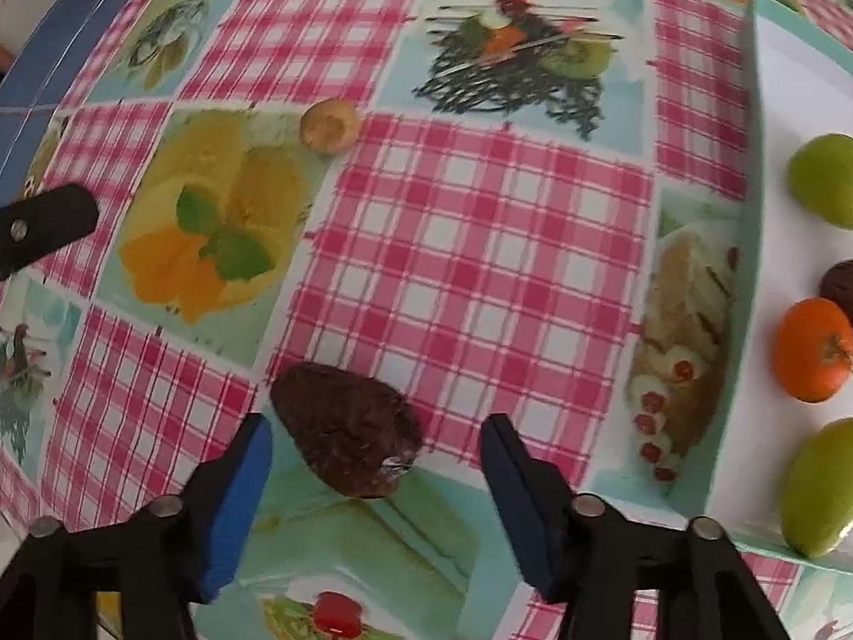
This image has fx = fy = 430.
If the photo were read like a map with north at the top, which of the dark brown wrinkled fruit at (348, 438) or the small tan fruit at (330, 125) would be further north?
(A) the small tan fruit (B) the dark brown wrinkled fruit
A
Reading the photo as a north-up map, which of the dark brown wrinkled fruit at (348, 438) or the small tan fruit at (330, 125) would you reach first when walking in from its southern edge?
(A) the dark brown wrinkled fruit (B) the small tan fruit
A
